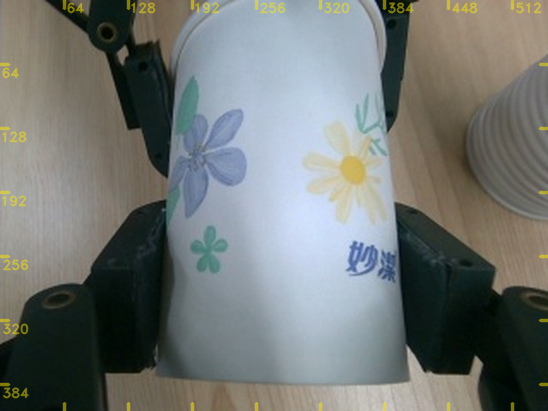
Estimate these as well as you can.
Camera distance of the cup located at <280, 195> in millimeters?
72

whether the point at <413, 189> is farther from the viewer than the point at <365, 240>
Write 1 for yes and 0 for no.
1

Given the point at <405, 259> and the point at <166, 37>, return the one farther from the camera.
point at <166, 37>

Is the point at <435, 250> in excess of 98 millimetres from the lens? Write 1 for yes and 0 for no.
0

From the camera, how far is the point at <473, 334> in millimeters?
74

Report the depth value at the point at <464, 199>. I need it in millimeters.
201

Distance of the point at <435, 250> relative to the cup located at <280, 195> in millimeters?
33

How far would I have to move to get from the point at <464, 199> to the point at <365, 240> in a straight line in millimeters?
149

